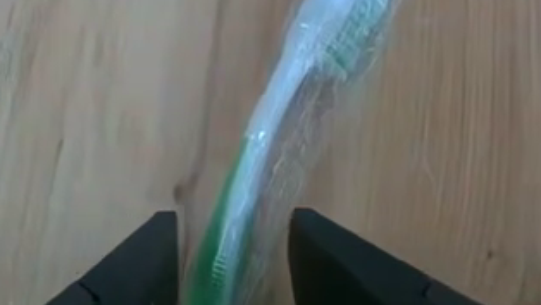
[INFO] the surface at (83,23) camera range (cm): 13.6
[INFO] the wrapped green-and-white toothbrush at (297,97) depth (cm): 13.0
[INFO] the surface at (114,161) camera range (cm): 12.5
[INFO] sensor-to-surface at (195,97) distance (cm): 13.0
